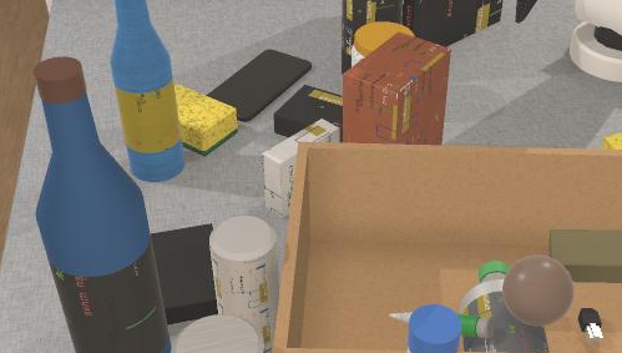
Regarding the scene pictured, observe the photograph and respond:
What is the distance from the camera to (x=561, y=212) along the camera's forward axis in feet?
2.728

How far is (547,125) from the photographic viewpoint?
103.4 cm

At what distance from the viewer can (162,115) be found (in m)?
0.913

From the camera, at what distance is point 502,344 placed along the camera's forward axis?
668 mm

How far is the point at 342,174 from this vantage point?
81.9 centimetres

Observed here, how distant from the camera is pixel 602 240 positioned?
0.696m

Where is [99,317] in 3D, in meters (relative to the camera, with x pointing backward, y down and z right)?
(-0.659, 0.106, -0.159)

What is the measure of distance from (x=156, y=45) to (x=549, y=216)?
16.82 inches

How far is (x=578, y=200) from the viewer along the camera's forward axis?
0.821 metres

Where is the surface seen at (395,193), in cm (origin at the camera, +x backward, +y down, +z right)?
(-83.0, 1.7, 8.2)

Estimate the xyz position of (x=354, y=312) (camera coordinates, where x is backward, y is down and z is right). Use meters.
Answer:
(-0.796, 0.127, 0.041)

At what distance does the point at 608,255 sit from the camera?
686 mm

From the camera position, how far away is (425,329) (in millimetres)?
478
